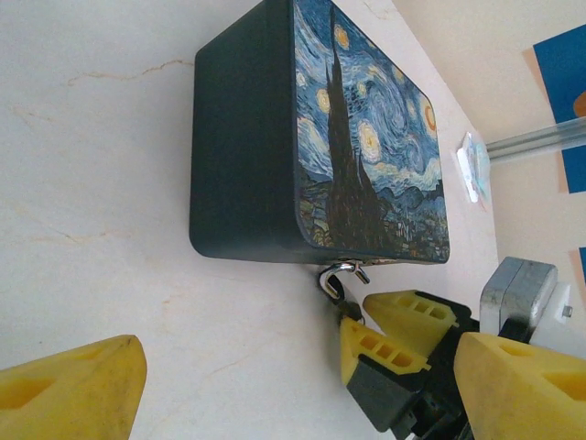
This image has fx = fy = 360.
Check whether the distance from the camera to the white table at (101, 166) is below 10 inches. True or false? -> True
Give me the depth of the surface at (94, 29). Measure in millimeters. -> ~164 millimeters
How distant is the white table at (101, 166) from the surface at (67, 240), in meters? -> ~0.035 meters
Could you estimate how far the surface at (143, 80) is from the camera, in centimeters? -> ~17.9 centimeters
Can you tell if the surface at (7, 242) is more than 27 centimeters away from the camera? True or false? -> False
